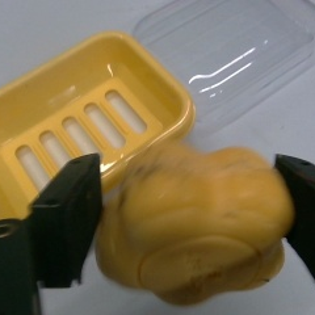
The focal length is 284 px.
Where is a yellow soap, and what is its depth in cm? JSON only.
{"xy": [195, 227], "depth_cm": 7.2}
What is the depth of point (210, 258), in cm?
7.5
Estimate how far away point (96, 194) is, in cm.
8.8
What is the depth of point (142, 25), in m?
0.24
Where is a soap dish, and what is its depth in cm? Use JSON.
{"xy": [0, 131], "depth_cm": 18.1}
